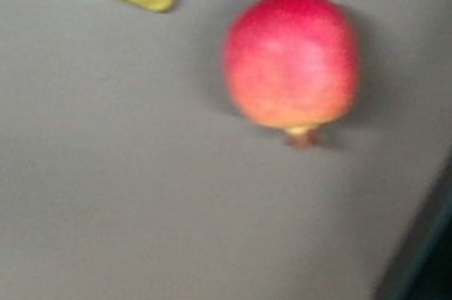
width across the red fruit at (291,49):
3 inches
